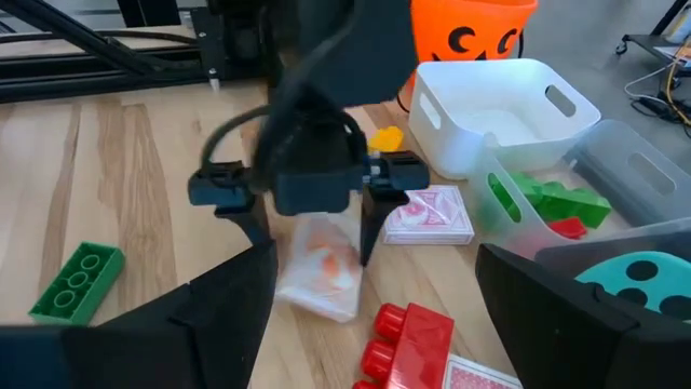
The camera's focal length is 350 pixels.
(1) Range to the surface at 578,269?
Solution: Approximately 273 millimetres.
(2) Between the surface at 578,269 and the surface at 621,201, how far is it?
Solution: Approximately 198 millimetres.
(3) How far from the camera would you say the surface at 495,103 is?
Solution: Approximately 510 millimetres.
(4) From the camera, how far is the surface at 649,187?
Solution: Approximately 378 millimetres.
(5) The surface at 481,26 is how far from the camera?
Solution: Approximately 431 millimetres.
(6) Estimate depth: the surface at 621,201.
Solution: Approximately 406 millimetres.
(7) Less than 730 millimetres between the lens and the surface at 121,177? Write 1 for yes and 0 for no.
Solution: 1
